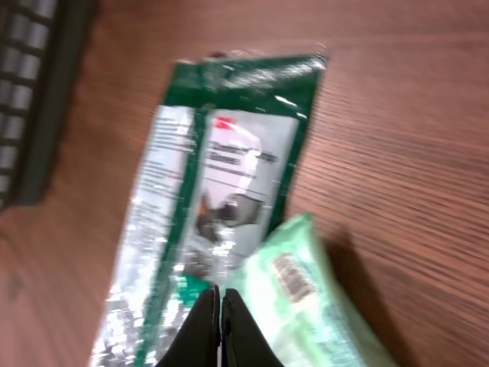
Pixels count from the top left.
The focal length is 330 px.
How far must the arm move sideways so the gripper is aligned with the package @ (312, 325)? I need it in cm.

Right 4.1 centimetres.

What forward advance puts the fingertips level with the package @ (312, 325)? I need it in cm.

3.5 centimetres.

